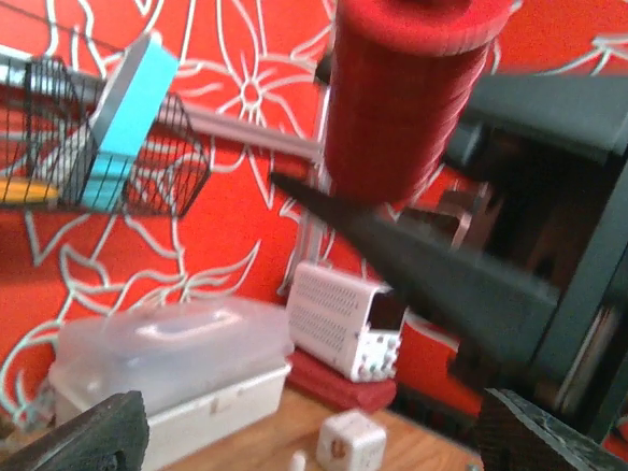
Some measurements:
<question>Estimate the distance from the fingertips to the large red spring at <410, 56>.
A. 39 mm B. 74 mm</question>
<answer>B</answer>
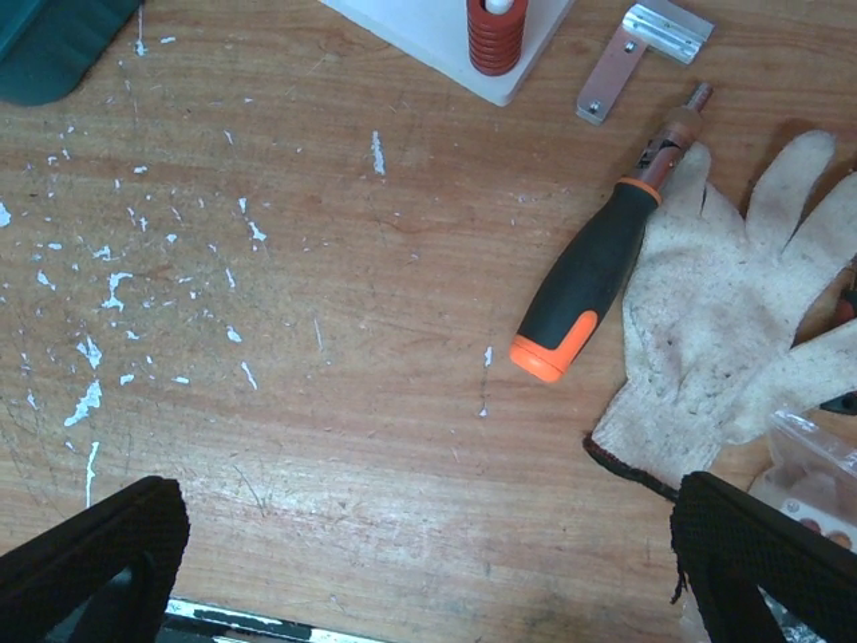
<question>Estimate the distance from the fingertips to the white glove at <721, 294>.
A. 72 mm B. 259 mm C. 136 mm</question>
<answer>B</answer>
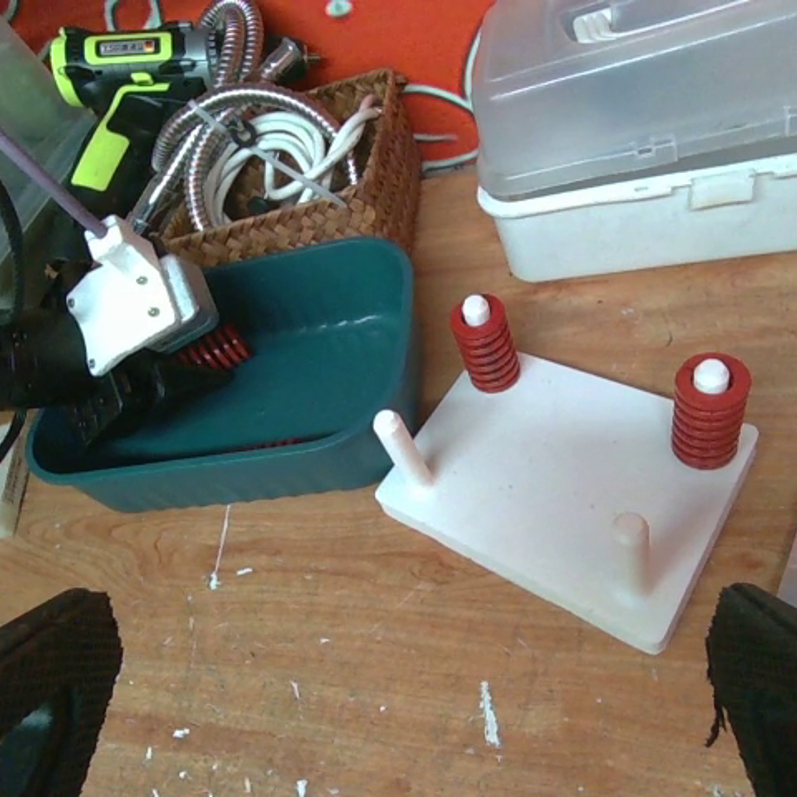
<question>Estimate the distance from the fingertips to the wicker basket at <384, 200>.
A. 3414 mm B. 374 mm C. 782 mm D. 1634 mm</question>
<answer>B</answer>
